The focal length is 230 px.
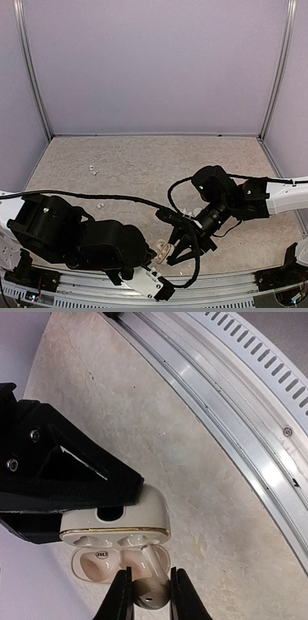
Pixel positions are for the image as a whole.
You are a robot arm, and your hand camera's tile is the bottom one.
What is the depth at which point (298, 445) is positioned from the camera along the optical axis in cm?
20.7

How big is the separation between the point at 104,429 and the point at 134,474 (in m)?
0.293

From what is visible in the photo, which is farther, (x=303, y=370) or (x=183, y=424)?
(x=183, y=424)

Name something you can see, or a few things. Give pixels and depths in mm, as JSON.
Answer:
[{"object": "slotted metal rail", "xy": [249, 408], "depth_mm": 232}, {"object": "earbud", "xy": [152, 593], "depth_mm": 86}, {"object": "charging case", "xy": [115, 527], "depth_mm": 101}]

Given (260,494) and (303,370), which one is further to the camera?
(260,494)

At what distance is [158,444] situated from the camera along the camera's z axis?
324 mm

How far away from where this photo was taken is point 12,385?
0.381 feet

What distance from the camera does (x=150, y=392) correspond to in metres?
0.310

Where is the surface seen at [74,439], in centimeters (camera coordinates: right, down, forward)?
(-4.4, -1.5, 12.0)

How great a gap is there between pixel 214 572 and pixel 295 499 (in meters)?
0.168

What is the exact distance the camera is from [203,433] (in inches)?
10.91

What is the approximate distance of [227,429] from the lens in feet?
0.836

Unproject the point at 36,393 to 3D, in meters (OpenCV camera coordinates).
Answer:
(-0.314, -0.194, 0.530)

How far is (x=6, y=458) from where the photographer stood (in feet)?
0.321

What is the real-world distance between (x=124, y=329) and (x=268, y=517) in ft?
1.105

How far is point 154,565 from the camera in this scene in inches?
3.87

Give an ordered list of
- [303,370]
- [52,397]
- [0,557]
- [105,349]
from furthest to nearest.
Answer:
[0,557]
[52,397]
[105,349]
[303,370]

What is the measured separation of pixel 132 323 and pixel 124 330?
0.059 ft
